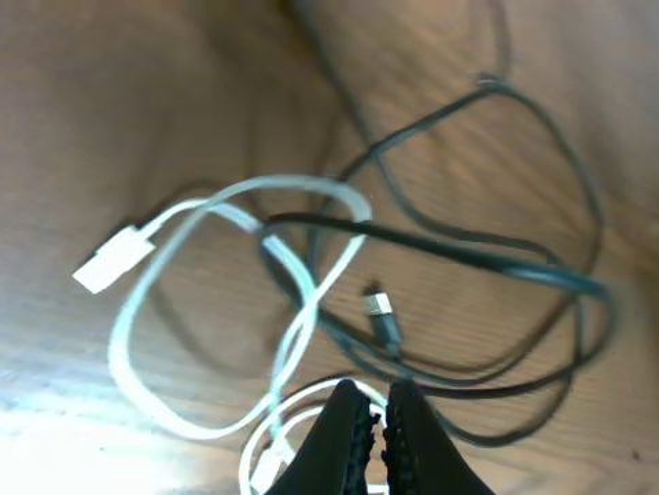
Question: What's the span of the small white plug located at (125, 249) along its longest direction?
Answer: Around 0.030 m.

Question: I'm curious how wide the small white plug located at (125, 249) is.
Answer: Around 0.014 m.

